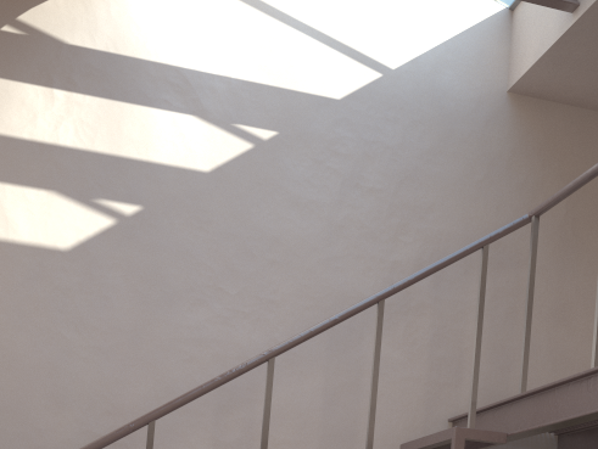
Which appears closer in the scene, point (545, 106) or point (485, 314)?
point (485, 314)

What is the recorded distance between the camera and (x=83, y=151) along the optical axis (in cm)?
646

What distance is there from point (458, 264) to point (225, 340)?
1.49 m

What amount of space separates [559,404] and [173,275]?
2349 millimetres

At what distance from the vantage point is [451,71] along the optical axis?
711 cm

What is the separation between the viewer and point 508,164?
23.1 ft

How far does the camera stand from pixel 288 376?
6350 millimetres

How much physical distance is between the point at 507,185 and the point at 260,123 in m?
1.53

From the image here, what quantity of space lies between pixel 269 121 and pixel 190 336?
1.33 metres

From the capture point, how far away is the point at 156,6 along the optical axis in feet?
22.3

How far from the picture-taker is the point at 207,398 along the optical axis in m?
6.21

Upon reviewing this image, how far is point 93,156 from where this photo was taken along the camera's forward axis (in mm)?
6462

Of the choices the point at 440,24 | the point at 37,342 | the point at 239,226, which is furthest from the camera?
the point at 440,24

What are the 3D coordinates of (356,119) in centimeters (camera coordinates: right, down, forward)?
(34, -58, 688)

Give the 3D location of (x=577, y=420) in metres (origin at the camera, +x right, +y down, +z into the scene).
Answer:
(1.26, 0.85, 4.91)

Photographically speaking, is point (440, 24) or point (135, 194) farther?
point (440, 24)

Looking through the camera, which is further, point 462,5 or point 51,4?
point 462,5

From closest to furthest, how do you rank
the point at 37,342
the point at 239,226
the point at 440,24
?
the point at 37,342
the point at 239,226
the point at 440,24

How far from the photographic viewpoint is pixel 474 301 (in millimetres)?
6737

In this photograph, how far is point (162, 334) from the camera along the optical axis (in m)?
6.26

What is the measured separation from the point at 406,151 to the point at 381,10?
83 centimetres

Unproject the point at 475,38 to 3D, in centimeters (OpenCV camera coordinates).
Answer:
(107, -107, 720)

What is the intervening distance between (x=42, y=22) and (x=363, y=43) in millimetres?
1805
